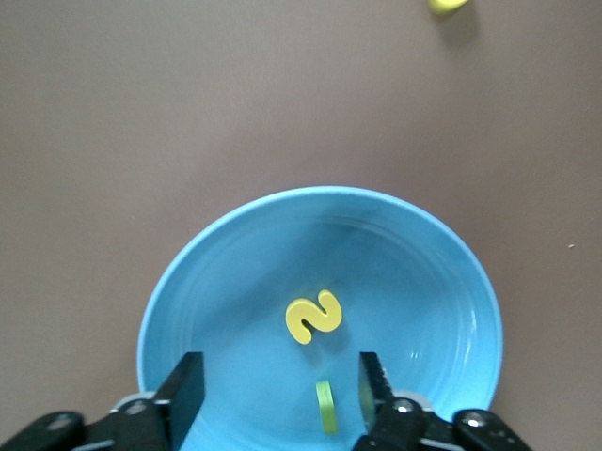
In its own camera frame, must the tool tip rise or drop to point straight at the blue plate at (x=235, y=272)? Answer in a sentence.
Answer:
In this camera frame, the fingers aim at the blue plate at (x=235, y=272) once they move up.
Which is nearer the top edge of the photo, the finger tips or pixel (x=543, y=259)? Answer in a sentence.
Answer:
Pixel (x=543, y=259) is nearer the top of the photo than the finger tips.
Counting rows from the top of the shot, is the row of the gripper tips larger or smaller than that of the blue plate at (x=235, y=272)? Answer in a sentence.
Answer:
The row number is larger for the gripper tips.
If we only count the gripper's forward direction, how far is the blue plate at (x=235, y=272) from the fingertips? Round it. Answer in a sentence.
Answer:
Along the gripper's pointing direction, the blue plate at (x=235, y=272) lies ahead of the fingertips by 4 cm.
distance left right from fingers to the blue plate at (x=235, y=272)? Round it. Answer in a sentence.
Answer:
Relative to the jaws, the side-to-side position of the blue plate at (x=235, y=272) is 3 cm to the left.
